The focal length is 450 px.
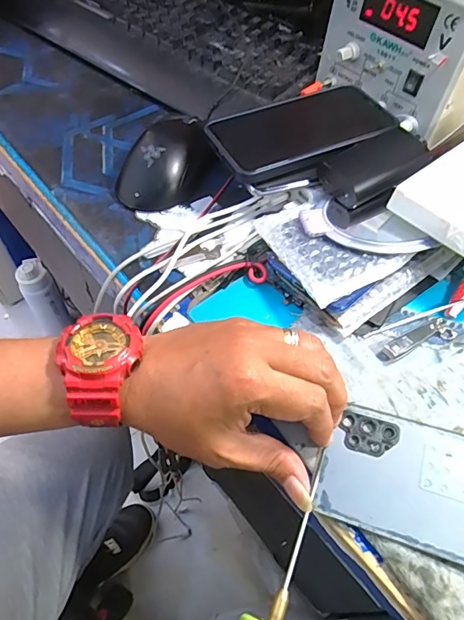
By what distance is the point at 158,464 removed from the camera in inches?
37.92

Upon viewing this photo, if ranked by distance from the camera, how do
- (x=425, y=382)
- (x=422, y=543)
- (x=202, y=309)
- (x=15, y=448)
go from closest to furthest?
(x=422, y=543)
(x=425, y=382)
(x=202, y=309)
(x=15, y=448)

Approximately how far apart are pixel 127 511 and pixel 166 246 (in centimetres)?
76.3

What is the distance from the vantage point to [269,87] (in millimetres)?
470

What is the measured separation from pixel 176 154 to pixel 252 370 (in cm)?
24.5

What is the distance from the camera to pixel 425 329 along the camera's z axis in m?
0.331

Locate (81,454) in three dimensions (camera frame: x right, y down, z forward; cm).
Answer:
(-17.6, 16.8, 52.0)

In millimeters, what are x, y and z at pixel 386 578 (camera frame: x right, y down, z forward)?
(87, 151, 251)

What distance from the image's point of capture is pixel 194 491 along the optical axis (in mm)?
1015

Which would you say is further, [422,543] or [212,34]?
[212,34]

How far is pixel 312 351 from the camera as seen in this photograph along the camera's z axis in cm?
26.3

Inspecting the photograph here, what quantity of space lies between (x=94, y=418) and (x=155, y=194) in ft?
0.723

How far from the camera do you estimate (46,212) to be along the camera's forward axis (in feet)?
1.479

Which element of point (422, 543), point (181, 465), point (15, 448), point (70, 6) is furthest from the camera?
point (181, 465)

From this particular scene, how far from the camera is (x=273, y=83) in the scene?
474 millimetres

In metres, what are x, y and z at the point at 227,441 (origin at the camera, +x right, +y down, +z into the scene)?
(-0.003, 0.076, 0.259)

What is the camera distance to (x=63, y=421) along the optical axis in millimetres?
270

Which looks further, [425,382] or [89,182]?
[89,182]

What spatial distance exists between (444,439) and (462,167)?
0.213m

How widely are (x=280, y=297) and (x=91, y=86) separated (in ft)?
1.178

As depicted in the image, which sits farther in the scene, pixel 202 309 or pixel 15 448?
pixel 15 448

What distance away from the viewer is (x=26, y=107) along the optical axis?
49.7 cm

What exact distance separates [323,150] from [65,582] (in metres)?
0.505
